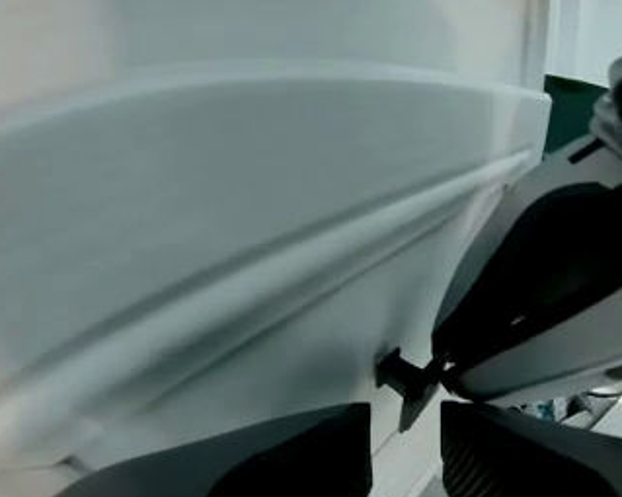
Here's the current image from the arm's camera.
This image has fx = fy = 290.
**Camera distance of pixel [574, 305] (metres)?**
Somewhere near 0.06 m.

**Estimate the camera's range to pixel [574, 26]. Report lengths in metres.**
I'd say 1.38 m.

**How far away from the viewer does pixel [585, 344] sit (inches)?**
The camera is 2 in from pixel [585, 344].

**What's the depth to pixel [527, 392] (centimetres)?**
I'd estimate 6 cm.

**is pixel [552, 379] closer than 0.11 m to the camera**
yes

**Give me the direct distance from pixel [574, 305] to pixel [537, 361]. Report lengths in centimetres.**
roughly 2 cm

